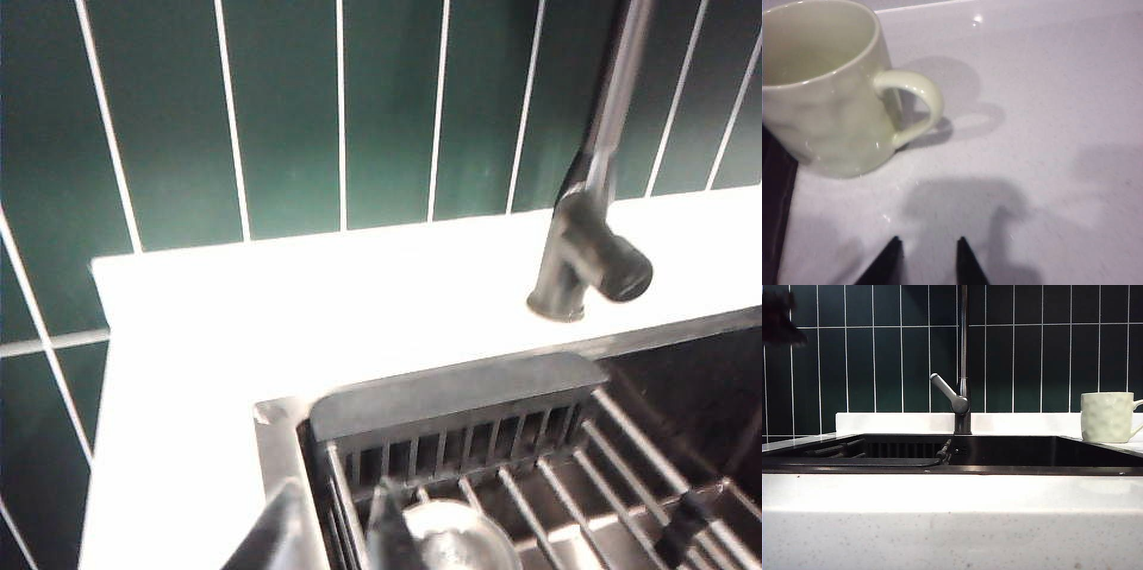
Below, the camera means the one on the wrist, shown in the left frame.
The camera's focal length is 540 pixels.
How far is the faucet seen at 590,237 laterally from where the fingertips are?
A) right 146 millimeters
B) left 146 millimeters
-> A)
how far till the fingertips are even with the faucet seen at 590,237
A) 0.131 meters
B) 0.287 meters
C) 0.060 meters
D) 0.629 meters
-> B)
